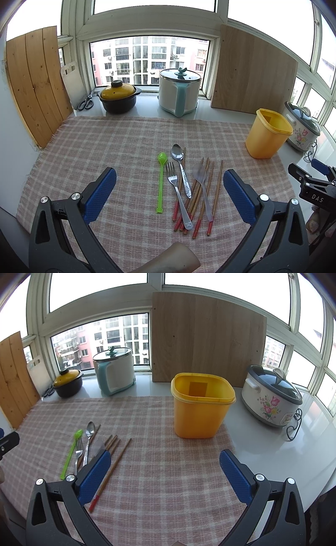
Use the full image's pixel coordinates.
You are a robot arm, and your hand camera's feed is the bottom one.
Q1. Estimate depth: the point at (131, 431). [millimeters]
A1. 354 mm

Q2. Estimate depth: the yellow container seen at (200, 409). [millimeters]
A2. 257 mm

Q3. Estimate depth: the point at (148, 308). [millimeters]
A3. 426 mm

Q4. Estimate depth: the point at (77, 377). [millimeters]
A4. 466 mm

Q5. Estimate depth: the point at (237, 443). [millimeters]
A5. 324 mm

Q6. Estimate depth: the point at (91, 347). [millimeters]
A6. 566 mm

